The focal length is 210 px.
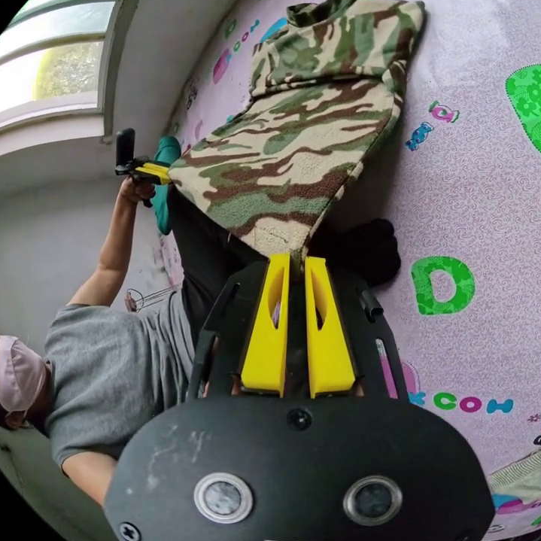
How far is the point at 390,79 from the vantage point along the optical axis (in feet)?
0.600

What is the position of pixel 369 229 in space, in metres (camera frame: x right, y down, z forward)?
(0.154, -0.065, 0.302)

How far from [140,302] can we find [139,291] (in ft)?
0.489

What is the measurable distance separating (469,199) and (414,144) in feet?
0.379

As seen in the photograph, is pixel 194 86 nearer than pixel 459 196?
No

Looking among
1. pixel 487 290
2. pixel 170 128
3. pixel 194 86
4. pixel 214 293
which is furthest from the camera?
pixel 170 128

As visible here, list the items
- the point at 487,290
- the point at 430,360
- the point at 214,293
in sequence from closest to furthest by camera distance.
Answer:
the point at 487,290 < the point at 430,360 < the point at 214,293

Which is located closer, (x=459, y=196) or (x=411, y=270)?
(x=459, y=196)

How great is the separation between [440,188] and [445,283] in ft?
0.458

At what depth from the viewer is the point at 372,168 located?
0.950 ft

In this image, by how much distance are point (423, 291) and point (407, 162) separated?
0.664ft

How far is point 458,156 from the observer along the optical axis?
7.13 inches

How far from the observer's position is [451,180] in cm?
20.0

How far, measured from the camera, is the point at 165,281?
180.0 centimetres

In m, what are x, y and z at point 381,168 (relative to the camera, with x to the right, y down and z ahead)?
(0.173, -0.161, 0.279)

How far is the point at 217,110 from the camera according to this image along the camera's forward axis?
659 millimetres

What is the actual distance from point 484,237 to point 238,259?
515 mm

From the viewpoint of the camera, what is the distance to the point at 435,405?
0.892ft

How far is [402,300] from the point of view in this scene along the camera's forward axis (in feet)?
0.987

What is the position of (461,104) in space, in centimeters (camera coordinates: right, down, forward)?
(25.3, -22.6, 14.8)

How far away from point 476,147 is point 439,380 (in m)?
0.379

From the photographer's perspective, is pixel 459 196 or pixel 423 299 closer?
pixel 459 196

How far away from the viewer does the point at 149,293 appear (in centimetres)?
165.2
